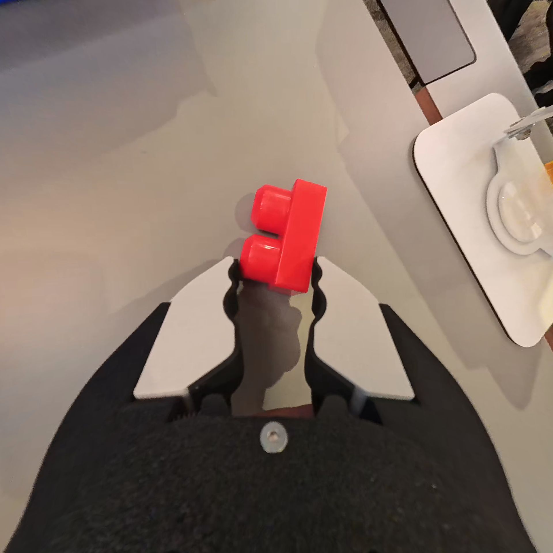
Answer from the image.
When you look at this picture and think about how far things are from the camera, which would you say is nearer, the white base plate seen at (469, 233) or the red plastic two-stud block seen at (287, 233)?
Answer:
the red plastic two-stud block
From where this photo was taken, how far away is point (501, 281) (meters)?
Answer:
about 0.216 m
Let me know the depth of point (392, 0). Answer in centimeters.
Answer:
about 21.6 cm
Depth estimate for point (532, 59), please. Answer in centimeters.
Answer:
about 164.7 cm
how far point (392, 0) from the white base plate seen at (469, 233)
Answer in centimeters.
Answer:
about 22.9 cm
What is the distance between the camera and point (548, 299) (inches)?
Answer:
about 9.2 in
